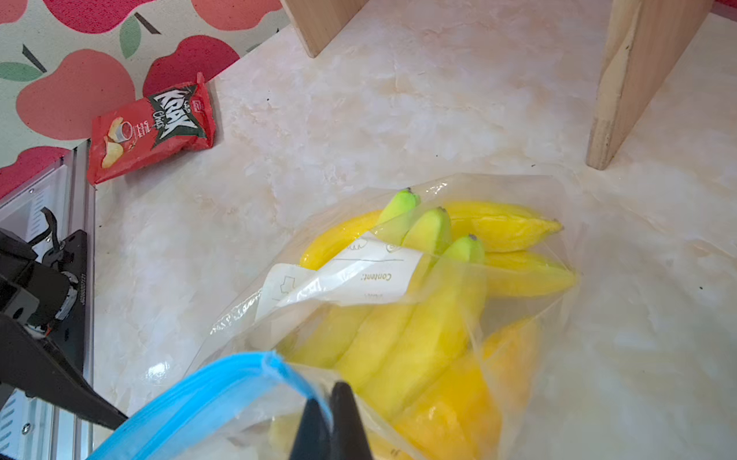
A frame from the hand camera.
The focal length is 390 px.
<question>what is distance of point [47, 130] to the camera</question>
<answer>I'd estimate 603 mm.</answer>
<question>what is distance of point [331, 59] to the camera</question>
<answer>I'd estimate 530 mm.</answer>
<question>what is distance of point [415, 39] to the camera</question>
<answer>I'd estimate 494 mm.</answer>
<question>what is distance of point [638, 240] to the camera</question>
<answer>I'd estimate 317 mm.</answer>
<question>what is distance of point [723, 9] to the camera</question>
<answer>I'd estimate 393 mm.</answer>
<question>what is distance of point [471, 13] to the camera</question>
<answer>I'd estimate 485 mm.</answer>
